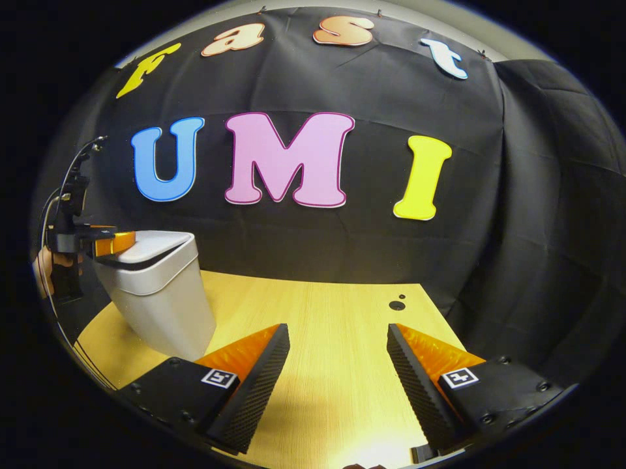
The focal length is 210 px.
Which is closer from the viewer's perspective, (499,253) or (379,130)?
(379,130)

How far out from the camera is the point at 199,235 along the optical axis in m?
0.660

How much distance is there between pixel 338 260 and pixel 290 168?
374 millimetres

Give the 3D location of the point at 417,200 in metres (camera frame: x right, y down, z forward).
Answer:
(0.328, -0.123, 0.592)

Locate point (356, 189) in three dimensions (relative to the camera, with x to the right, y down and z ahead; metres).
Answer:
(0.123, -0.149, 0.579)

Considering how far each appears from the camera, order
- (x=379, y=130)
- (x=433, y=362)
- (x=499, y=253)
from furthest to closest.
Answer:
(x=499, y=253) → (x=379, y=130) → (x=433, y=362)

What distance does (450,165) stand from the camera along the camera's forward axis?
536mm

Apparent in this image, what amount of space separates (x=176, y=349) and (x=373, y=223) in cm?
66.2

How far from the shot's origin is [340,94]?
45.4cm

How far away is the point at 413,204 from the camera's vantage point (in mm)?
597

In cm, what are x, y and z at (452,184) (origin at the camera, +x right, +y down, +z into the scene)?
(46.1, -19.7, 56.4)

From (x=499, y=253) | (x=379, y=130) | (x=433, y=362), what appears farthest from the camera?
(x=499, y=253)

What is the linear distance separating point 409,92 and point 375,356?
2.796 ft

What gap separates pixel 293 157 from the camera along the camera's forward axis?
1.742 feet

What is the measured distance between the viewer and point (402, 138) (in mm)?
508

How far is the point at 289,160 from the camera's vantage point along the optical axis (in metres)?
0.535

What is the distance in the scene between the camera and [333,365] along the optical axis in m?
0.396

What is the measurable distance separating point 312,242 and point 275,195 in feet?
0.687

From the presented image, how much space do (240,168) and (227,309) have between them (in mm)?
477

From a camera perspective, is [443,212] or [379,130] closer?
[379,130]

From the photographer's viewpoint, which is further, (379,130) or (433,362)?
(379,130)

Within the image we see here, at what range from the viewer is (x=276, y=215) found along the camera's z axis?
620 mm

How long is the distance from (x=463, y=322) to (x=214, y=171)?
1.199 meters
